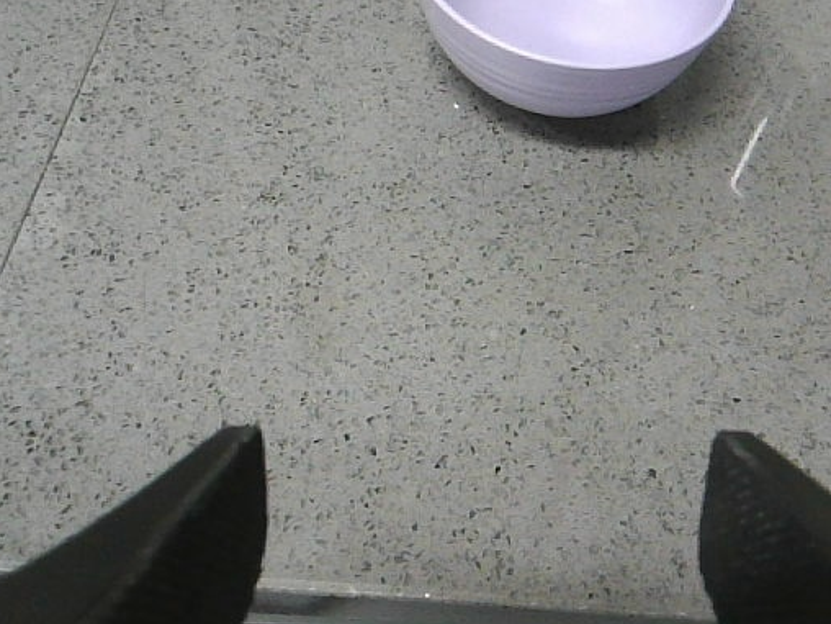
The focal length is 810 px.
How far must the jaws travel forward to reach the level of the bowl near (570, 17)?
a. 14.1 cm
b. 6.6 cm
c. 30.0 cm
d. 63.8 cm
c
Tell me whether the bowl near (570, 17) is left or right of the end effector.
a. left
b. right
b
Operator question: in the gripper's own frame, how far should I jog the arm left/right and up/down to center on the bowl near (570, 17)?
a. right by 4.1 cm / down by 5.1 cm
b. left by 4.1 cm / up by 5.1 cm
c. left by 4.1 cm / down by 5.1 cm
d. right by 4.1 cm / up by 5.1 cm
d
